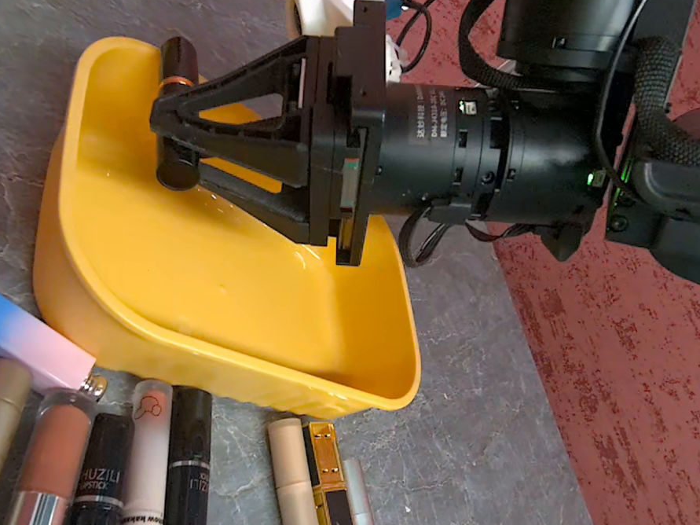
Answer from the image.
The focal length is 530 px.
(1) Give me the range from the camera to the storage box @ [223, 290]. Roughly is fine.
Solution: 0.34 meters, roughly.
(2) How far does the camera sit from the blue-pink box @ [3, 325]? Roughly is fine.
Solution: I'd estimate 0.21 meters.
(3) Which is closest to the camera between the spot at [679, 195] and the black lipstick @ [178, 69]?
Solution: The spot at [679, 195], I think.
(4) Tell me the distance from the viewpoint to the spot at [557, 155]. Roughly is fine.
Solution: Around 0.24 meters.
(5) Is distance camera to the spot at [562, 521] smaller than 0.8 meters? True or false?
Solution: True
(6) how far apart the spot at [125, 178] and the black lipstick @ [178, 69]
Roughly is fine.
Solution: 0.08 meters
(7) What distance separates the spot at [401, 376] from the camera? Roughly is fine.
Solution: Close to 0.34 meters.
